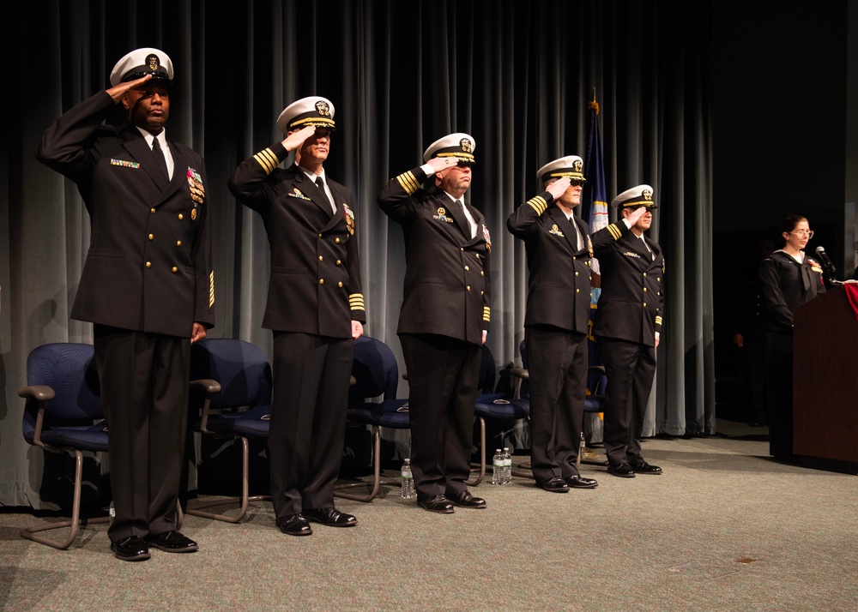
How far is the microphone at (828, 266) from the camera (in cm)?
555.5
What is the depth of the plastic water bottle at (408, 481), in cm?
413.3
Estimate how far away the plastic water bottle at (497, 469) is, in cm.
455.1
